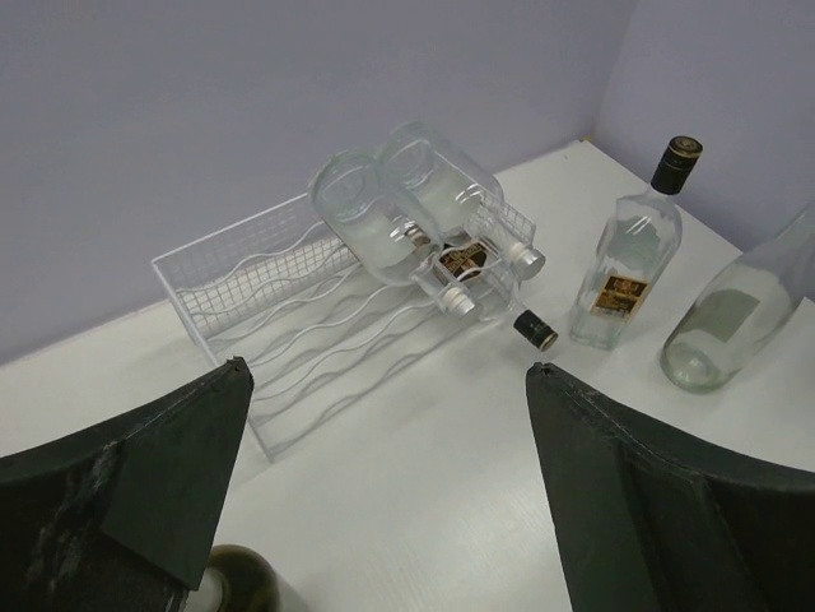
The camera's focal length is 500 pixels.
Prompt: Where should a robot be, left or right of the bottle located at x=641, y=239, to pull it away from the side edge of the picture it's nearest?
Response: Left

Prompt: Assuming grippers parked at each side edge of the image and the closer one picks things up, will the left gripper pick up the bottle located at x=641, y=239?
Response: No

